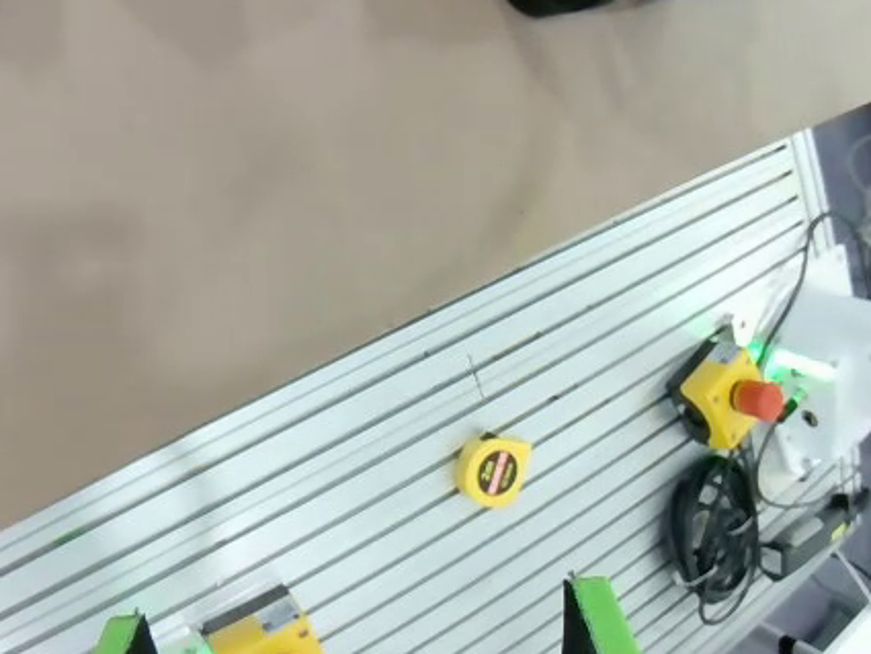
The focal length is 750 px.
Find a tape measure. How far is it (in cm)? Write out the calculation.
Location: (492, 464)
Edges: (484, 505), (498, 437)
Size in the image = √((498 − 484)² + (505 − 437)²) = 69 px
True size ≈ 5.8 cm
Distance = focal length × true size / size in the image = 750 × 5.8 / 69 = 63.0 cm
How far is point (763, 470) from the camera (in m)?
0.752
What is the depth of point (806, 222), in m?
0.733
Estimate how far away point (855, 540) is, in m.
2.253
